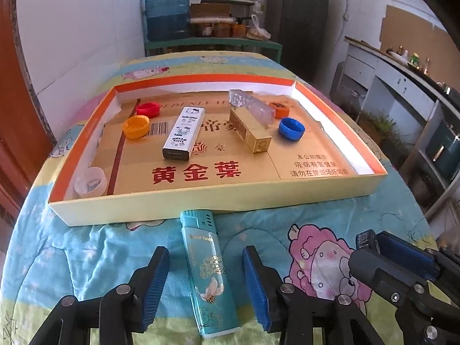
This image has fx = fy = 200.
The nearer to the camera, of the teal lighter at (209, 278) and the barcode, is the teal lighter.
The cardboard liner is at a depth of 181mm.
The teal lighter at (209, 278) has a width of 21mm.
